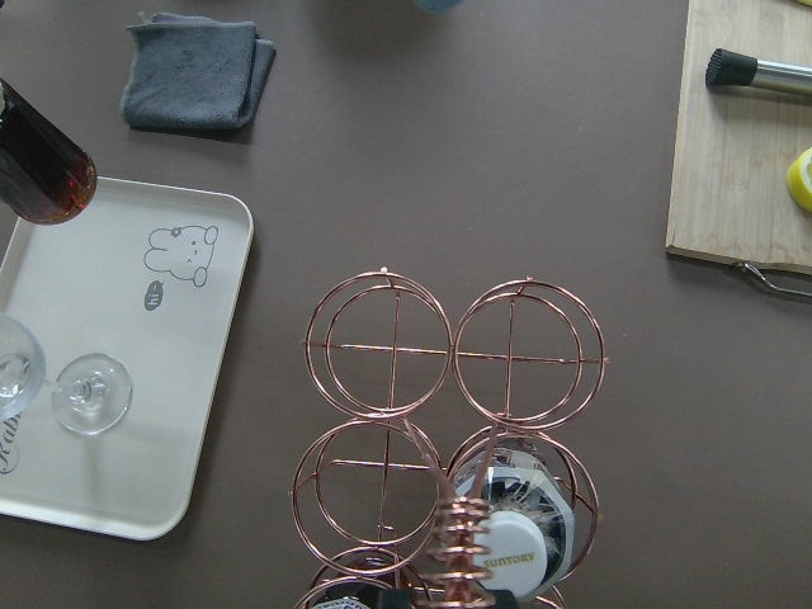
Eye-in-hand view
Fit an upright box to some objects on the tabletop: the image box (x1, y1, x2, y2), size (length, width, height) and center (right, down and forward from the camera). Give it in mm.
gray folded cloth: [121, 13, 275, 129]; [139, 124, 19]; [-206, -228, 584] mm

